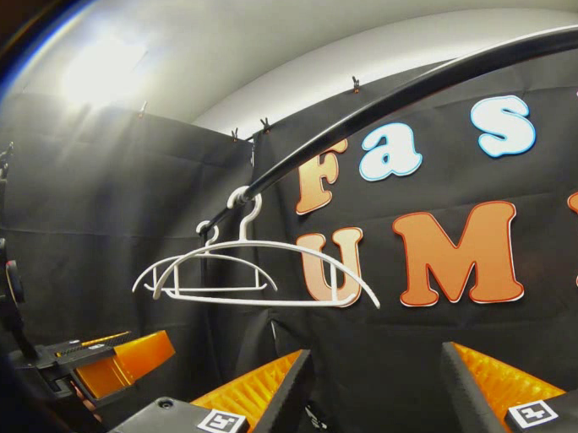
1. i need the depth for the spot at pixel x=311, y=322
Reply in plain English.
In camera coordinates, the spot at pixel x=311, y=322 has a depth of 1078 mm.
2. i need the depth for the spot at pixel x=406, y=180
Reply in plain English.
In camera coordinates, the spot at pixel x=406, y=180 has a depth of 818 mm.
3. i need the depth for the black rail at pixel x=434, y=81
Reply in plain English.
In camera coordinates, the black rail at pixel x=434, y=81 has a depth of 167 mm.
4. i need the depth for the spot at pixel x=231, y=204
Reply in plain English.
In camera coordinates, the spot at pixel x=231, y=204 has a depth of 471 mm.
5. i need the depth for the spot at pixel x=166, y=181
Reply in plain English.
In camera coordinates, the spot at pixel x=166, y=181 has a depth of 1179 mm.
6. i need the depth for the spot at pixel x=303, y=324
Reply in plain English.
In camera coordinates, the spot at pixel x=303, y=324 has a depth of 1113 mm.
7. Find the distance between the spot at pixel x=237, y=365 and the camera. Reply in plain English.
Seen from the camera, the spot at pixel x=237, y=365 lies at a depth of 1096 mm.
